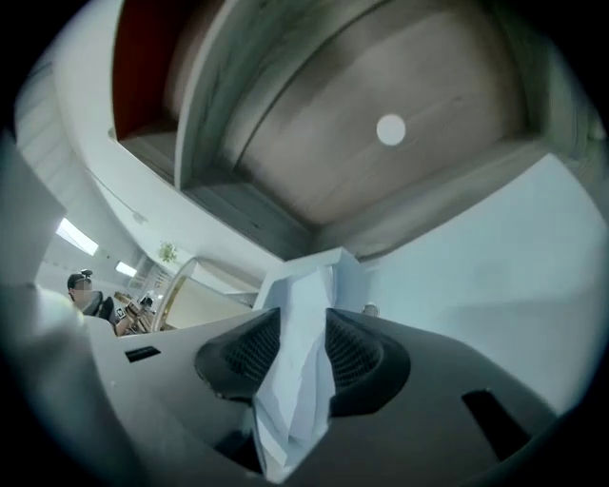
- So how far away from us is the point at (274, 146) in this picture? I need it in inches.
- around 9.9 inches
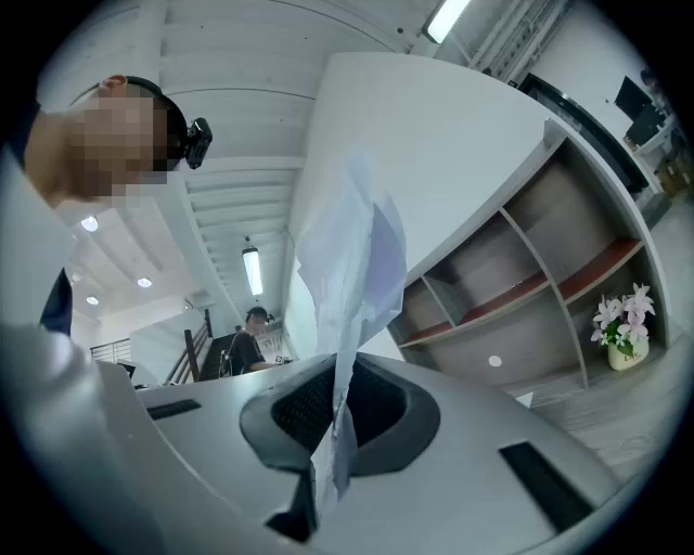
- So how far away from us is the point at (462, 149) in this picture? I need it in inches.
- around 15.9 inches
